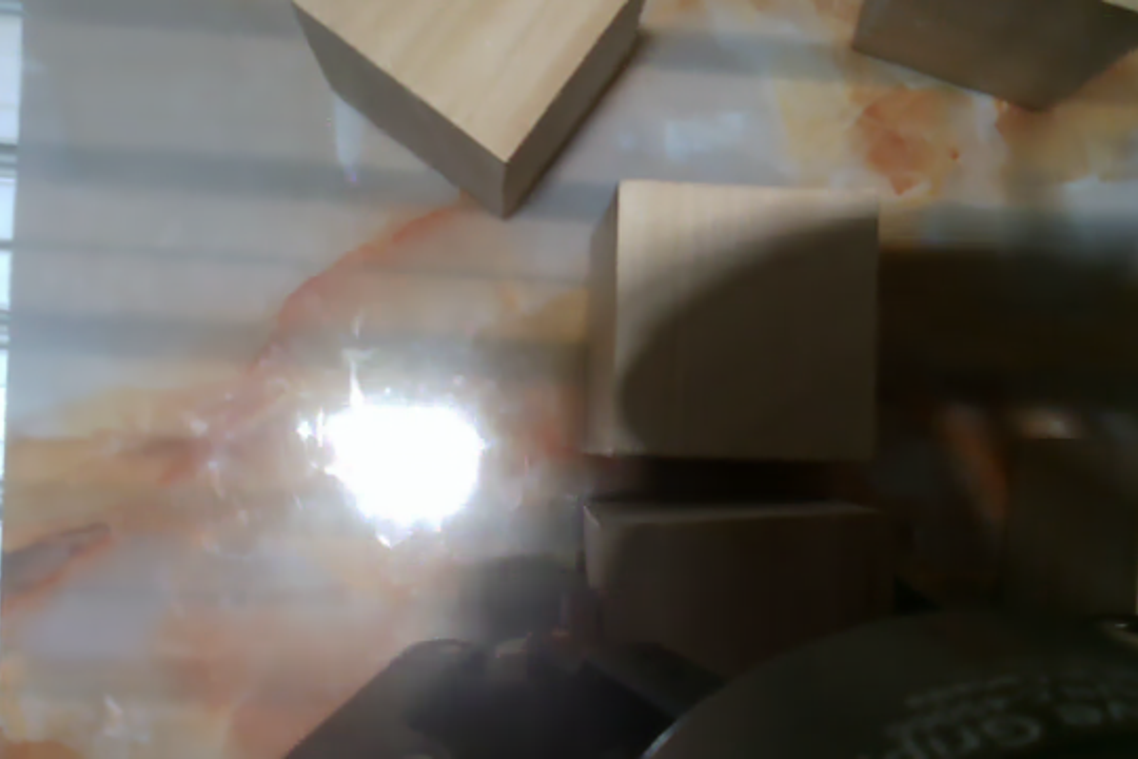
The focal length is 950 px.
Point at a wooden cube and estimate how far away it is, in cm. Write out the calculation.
Pixel: (730, 582)
Opposite edges: (595, 589), (892, 589)
Size in the image = 892 - 595 = 297 px
True size ≈ 5.9 cm
Distance from the camera = focal length * true size / size in the image = 950 * 5.9 / 297 = 18.9 cm
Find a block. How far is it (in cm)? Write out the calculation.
Pixel: (734, 266)
Opposite edges: (729, 459), (736, 187)
Size in the image = sqrt((736 - 729)^2 + (459 - 187)^2) = 272 px
True size ≈ 6.1 cm
Distance from the camera = focal length * true size / size in the image = 950 * 6.1 / 272 = 21.3 cm
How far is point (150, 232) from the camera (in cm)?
26.1
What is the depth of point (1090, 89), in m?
0.283
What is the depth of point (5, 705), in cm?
25.1
